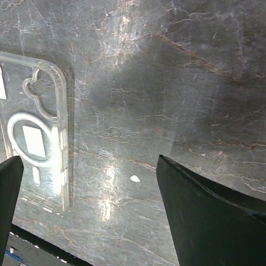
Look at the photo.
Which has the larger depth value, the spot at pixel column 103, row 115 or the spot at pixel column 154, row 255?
spot at pixel column 154, row 255
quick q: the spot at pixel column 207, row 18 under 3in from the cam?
No.
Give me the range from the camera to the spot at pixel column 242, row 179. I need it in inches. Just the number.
6.3
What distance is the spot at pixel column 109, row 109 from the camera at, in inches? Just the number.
6.5
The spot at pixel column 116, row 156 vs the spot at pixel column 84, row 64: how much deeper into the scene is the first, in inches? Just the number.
1.1
